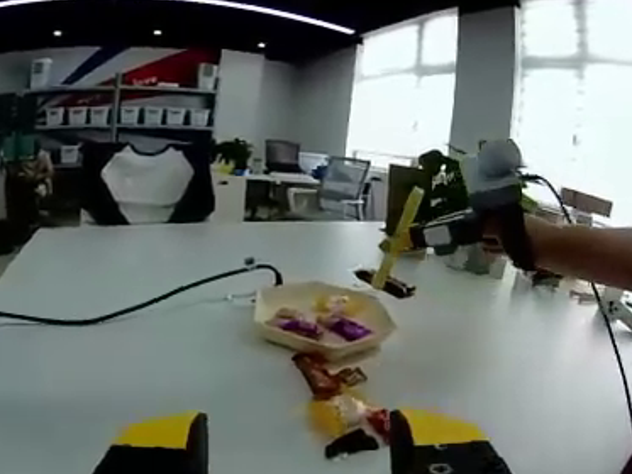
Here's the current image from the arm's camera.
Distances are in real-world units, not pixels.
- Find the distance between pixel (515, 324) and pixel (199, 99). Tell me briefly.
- I'd say 16 feet.
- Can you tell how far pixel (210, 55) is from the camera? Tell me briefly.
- The depth is 15 feet.
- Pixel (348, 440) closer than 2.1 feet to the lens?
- yes
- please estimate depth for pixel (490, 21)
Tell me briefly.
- It's roughly 8 feet from the lens.
